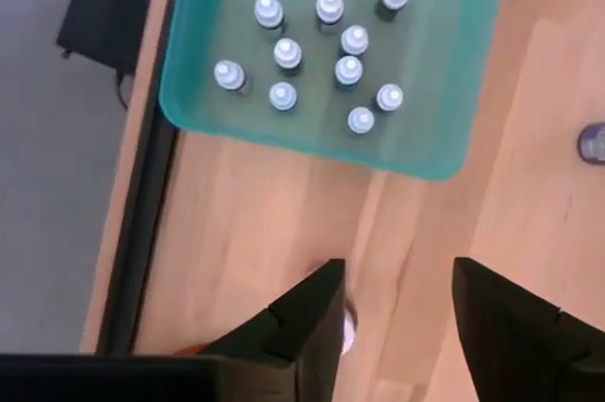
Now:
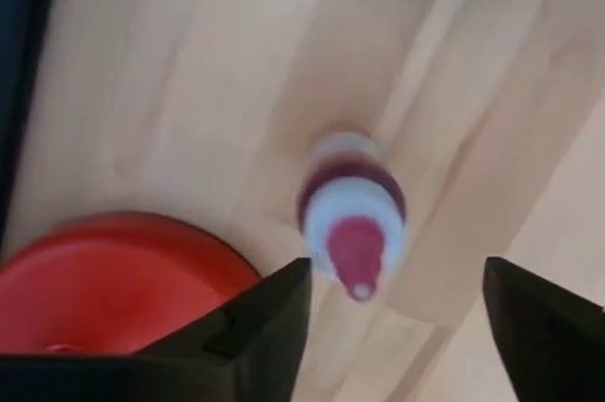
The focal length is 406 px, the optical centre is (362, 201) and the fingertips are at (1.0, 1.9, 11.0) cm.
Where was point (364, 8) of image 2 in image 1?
[329, 203]
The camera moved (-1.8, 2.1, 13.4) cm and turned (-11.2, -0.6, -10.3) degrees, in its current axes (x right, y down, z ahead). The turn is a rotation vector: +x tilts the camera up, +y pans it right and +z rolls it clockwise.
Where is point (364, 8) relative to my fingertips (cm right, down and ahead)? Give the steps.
Match in image 1: (329, 203)
Lens distortion: small
With the camera's turn undone = (329, 203) rotated by (11.2, 0.6, 10.3) degrees = (340, 117)
Shift in y = 117 − 8 = 109 px
Pixels from centre = 117 − 201 = -84 px
Depth = (focal length × move down − pixels from centre × move ahead) / shift = (406 × 2.1 − (-84) × 13.4) / 109 = (852.6 − (-1125.6)) / 109 = 1978.2 / 109 = 18.1 cm
Right of the camera = (x − centre x) × depth / focal length = (364 − 362) × 18.1 / 406 = 0.1 cm
Down from the camera = (y − centre y) × depth / focal length = (8 − 201) × 18.1 / 406 = -8.6 cm
From the fingertips = (right, down, depth) − fingertips = (0.1, -8.6, 18.1) − (1.0, 1.9, 11.0) = (-0.9, -10.5, 7.1) cm
Between the fingers? no
